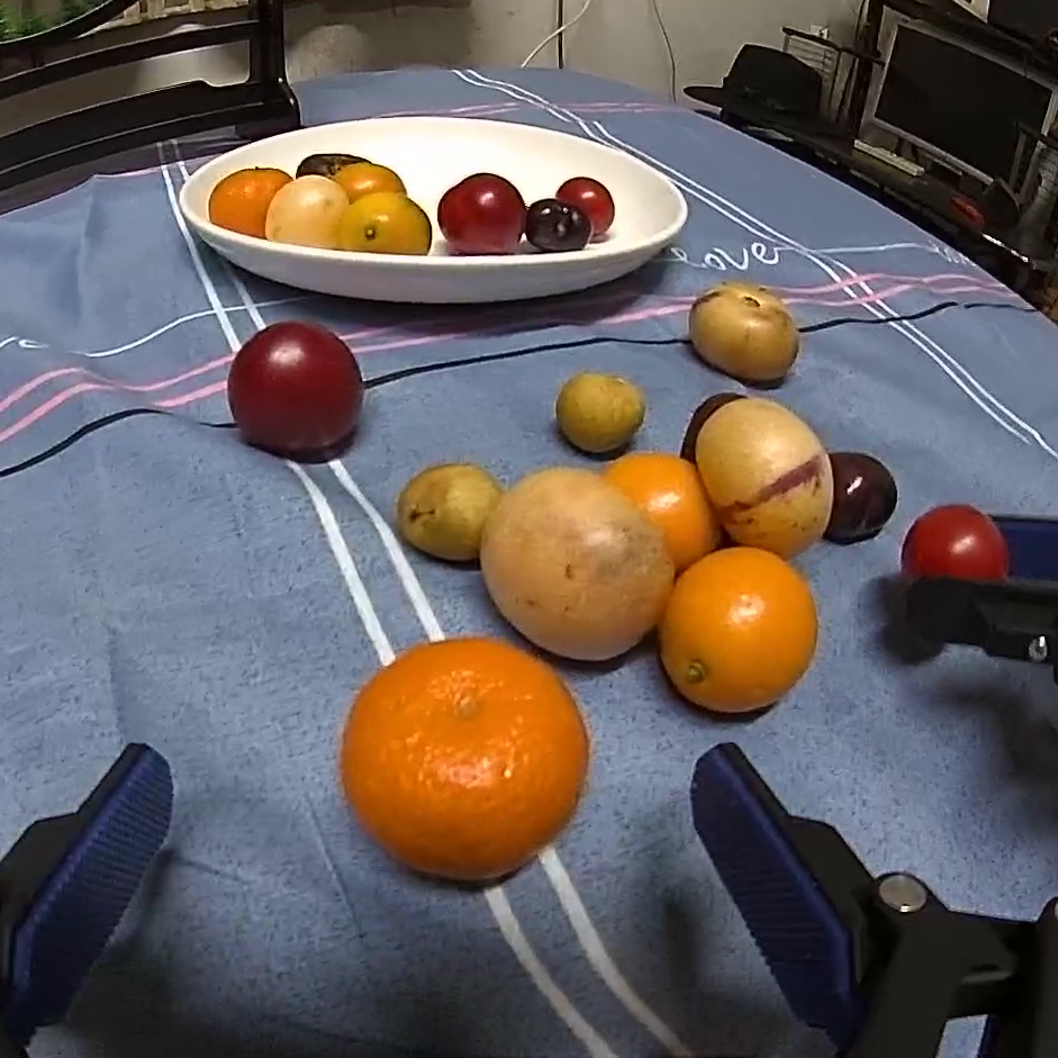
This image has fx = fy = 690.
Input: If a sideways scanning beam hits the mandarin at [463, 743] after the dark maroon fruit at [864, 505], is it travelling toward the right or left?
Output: Left.
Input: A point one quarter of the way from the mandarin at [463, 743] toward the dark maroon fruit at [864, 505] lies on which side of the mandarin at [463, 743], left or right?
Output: Right.
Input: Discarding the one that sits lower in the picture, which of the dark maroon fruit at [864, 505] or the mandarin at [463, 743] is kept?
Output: The dark maroon fruit.
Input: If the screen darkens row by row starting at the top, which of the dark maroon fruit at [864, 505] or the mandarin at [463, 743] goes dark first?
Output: The dark maroon fruit.
